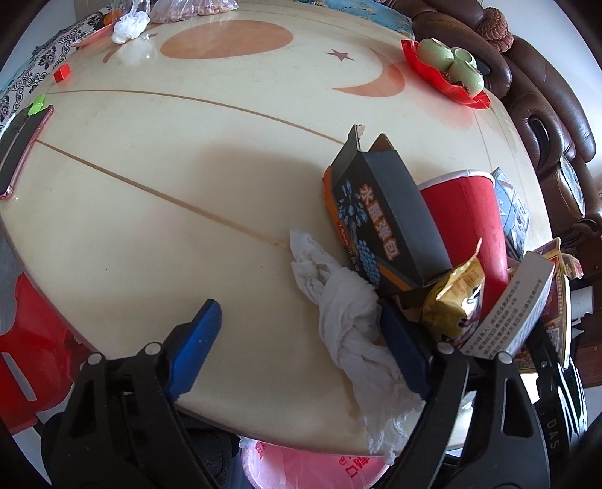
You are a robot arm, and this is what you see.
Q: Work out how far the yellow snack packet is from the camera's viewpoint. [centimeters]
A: 6.9 cm
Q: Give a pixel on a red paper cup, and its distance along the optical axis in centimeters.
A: (470, 218), 10.1 cm
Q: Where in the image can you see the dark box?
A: (380, 222)
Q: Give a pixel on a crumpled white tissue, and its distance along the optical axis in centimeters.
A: (346, 331), 10.0 cm
